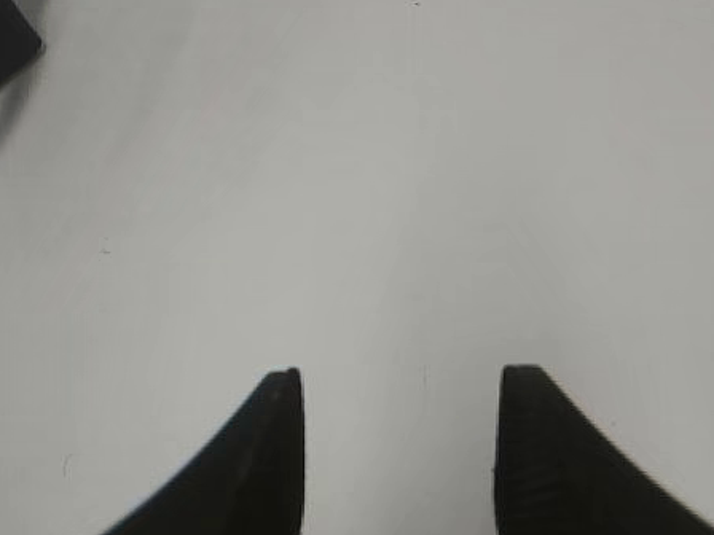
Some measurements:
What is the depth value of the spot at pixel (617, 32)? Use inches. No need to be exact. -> 20 inches from the camera.
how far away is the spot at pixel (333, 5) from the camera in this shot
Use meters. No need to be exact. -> The camera is 0.51 meters from the spot at pixel (333, 5).
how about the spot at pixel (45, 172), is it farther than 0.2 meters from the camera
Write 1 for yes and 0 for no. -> 1
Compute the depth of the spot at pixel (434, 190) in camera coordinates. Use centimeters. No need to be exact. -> The camera is 43 centimeters from the spot at pixel (434, 190).
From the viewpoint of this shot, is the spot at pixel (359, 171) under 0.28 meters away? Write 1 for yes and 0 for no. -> 0
